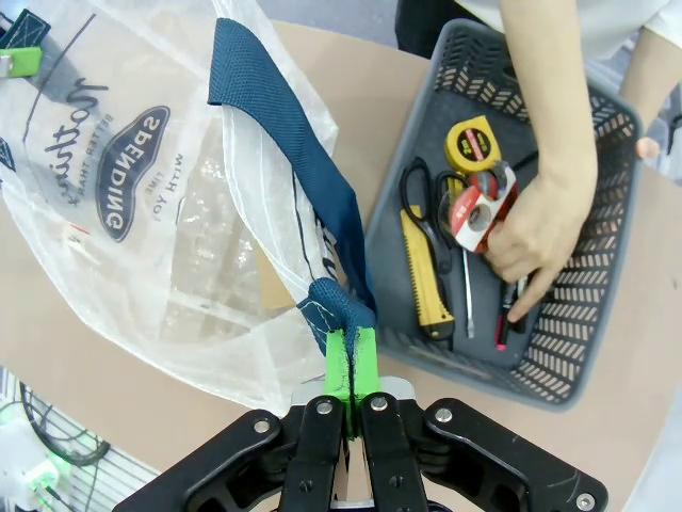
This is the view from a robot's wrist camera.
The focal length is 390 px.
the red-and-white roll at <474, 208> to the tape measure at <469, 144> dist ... 6.6 centimeters
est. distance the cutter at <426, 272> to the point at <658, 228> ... 34.3 centimeters
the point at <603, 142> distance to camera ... 34.8 centimeters
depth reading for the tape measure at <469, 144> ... 37.1 centimeters
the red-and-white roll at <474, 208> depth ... 37.9 centimeters
